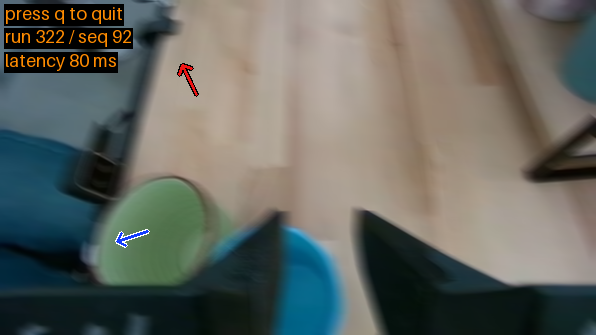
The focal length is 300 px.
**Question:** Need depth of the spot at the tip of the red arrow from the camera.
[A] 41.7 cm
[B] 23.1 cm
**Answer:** [A]

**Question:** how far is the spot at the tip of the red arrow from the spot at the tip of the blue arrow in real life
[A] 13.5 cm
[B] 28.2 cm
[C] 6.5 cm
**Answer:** [B]

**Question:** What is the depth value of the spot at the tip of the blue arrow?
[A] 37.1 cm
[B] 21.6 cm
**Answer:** [B]

